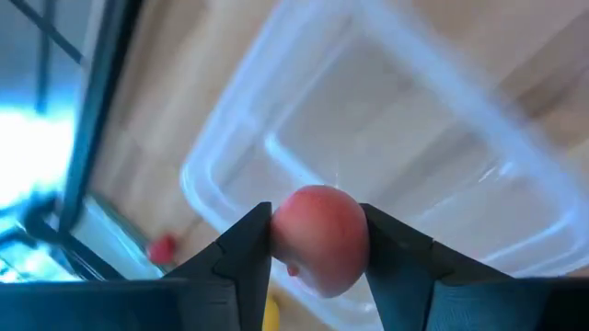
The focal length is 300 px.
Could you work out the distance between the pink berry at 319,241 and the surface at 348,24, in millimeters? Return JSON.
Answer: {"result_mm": 146}
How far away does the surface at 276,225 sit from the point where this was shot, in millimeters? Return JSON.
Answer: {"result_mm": 90}
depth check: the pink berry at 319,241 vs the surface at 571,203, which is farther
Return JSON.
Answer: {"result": "surface at 571,203"}
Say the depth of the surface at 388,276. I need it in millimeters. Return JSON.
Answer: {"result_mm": 80}
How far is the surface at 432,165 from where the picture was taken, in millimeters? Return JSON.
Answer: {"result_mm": 201}
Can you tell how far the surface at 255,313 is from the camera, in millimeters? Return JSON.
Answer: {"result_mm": 75}
